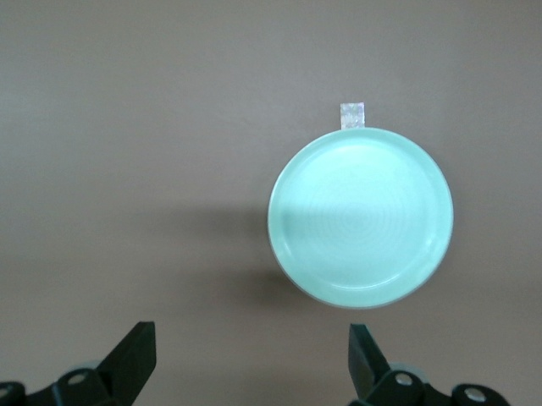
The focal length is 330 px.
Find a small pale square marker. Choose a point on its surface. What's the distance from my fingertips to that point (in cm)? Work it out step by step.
Where the fingertips would meet: at (253, 330), depth ≈ 16.4 cm
Small pale square marker: at (352, 112), depth ≈ 33.5 cm
Forward = object depth − fingertip depth = 33.5 − 16.4 = 17.1 cm
Right of the fingertips ≈ 9.1 cm
Down from the fingertips ≈ -15.9 cm
Straight-line distance = √(forward² + right² + down²) = √(17.1² + 9.1² + (-15.9)²) = 25.1 cm
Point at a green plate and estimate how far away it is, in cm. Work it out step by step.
Location: (360, 216)
Edge pixels: (268, 217), (452, 217)
Apparent span = 452 − 268 = 184 px
Physical span ≈ 18.8 cm
Distance from the camera = focal length × physical span / apparent span = 330 × 18.8 / 184 = 33.7 cm
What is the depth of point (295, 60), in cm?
33.1
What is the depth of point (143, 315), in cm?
37.2
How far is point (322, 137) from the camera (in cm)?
32.8
